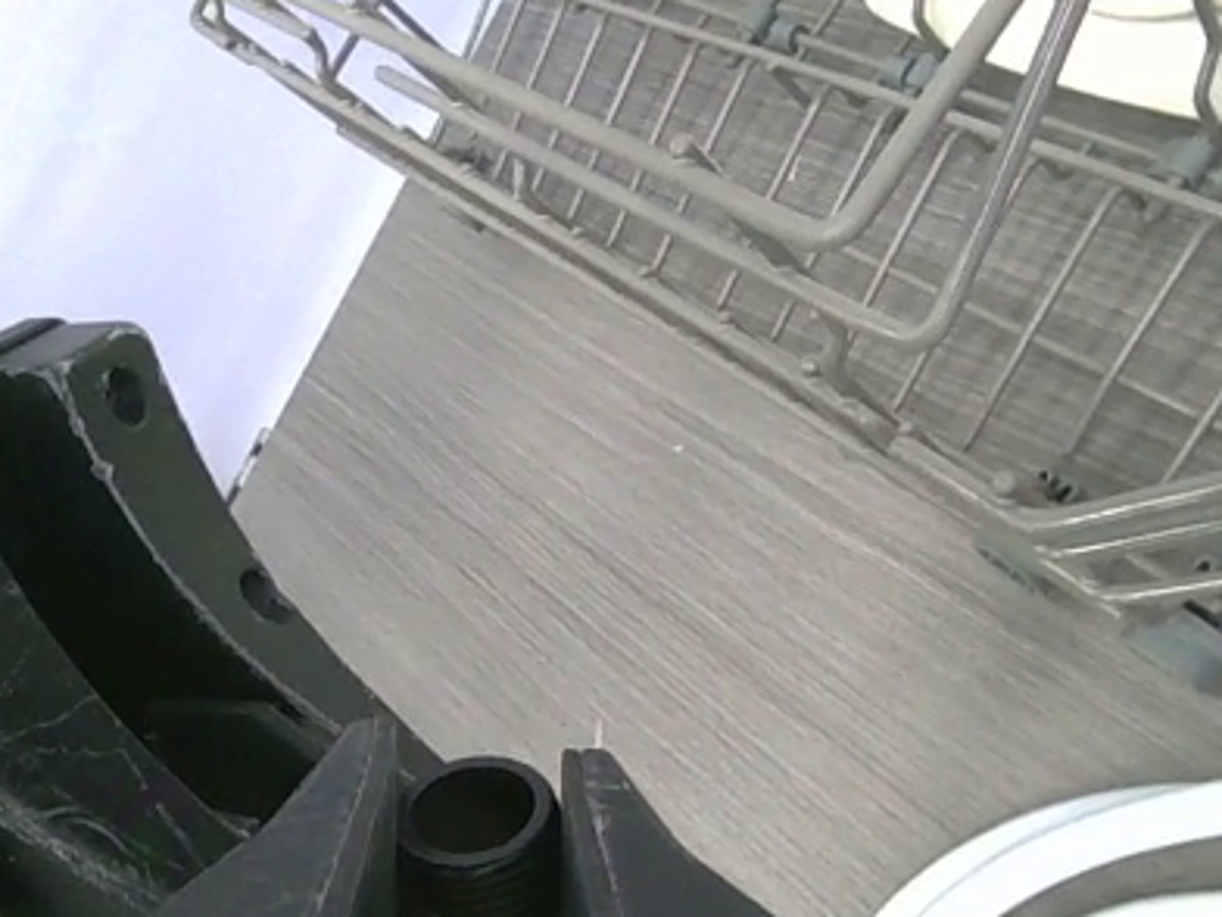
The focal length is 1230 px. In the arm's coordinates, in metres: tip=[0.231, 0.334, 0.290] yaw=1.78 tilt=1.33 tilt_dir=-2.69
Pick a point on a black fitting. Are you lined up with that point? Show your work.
Black fitting: at (481, 831)
Spot straight below the gripper: (480, 772)
Gap right in the image ≈ 0.003 m
Gap up in the image ≈ -0.009 m
Image right, in the arm's axes = (cos(yaw), sin(yaw)) = (cos(1.78), sin(1.78)) = (-0.208, 0.978)
Image up, in the arm's axes = (-sin(yaw), cos(yaw)) = (-0.978, -0.208)
Move = gap right · image right + gap up · image up = 0.003 · (-0.208, 0.978) + (-0.009) · (-0.978, -0.208) = (0.008, 0.005) m
Goal = tip + move = (0.231, 0.334) + (0.008, 0.005) = (0.239, 0.339) m
Distance to move = √(0.008² + 0.005²) = 0.009 m
Lined up (within 0.02 m)? 0.009 < 0.02, so yes
